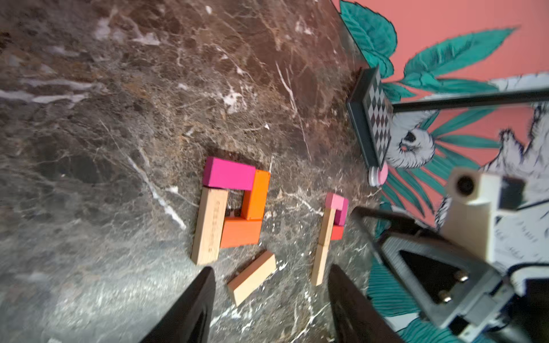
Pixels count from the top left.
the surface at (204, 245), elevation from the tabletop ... 1.5 cm
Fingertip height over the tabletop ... 13.5 cm
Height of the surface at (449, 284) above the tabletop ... 20.1 cm
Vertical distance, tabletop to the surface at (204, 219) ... 1.5 cm
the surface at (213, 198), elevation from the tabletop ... 1.5 cm
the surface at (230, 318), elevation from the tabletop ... 0.0 cm
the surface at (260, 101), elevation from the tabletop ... 0.0 cm
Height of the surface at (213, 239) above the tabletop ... 1.5 cm
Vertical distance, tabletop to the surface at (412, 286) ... 17.8 cm
